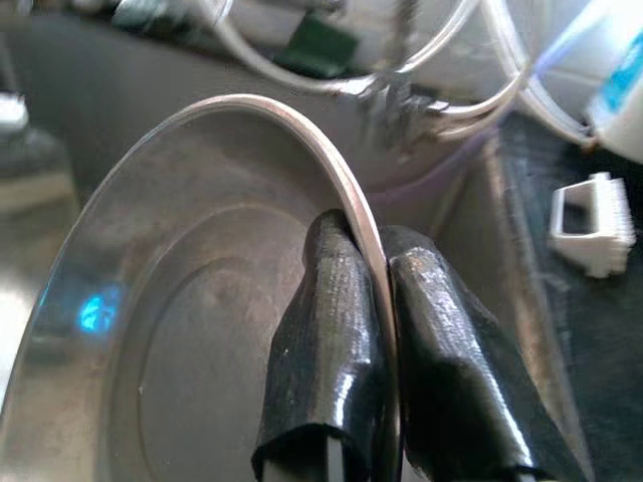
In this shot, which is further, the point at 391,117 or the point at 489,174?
the point at 489,174

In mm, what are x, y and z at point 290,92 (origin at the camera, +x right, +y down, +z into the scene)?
(-30, -133, 385)

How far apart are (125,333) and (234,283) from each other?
7.5 centimetres

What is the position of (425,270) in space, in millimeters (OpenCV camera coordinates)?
(18, 7, 69)

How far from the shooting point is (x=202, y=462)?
0.459 feet

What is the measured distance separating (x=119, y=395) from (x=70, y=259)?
66mm

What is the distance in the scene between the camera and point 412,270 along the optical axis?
0.226 feet

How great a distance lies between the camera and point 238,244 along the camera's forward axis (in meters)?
0.16

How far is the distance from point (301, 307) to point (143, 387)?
0.482 ft

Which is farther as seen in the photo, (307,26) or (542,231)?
(307,26)

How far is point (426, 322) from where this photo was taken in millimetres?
61

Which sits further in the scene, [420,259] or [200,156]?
[200,156]

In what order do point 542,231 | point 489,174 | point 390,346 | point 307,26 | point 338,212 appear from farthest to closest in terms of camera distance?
point 307,26 > point 489,174 > point 542,231 > point 338,212 > point 390,346

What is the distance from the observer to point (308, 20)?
384 mm

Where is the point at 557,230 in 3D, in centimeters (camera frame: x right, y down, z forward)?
(13.7, 0.0, 23.3)

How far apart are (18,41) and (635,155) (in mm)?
590

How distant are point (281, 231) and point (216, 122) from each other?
1.79 inches

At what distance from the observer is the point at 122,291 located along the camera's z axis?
192mm

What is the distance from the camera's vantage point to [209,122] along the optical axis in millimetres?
145

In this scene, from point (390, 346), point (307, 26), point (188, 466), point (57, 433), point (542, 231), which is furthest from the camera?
point (307, 26)

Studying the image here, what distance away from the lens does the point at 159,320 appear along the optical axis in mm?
182

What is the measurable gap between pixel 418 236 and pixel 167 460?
13.8 cm

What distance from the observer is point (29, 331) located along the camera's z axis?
179mm
